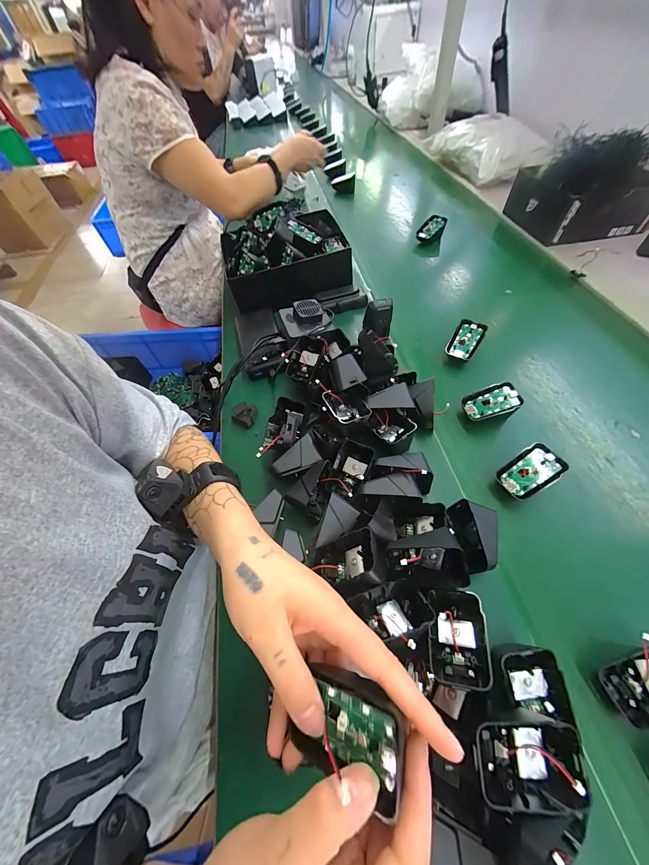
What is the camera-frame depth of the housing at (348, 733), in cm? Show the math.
Edges: (309, 663), (393, 823)
Physical size parallel to the image plane ~ 10.2 cm
Size in pixels = sqrt((393 - 309)**2 + (823 - 663)**2) = 181 px
Focal length ~ 290 px
Distance from the camera = focal length * physical size / size in pixels = 290 * 10.2 / 181 = 16.3 cm
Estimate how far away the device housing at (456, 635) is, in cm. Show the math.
Edges: (457, 591), (462, 691)
Physical size parallel to the image plane ~ 8.4 cm
Size in pixels = sqrt((462 - 457)**2 + (691 - 591)**2) = 100 px
Distance from the camera = focal length * physical size / size in pixels = 290 * 8.4 / 100 = 24.4 cm
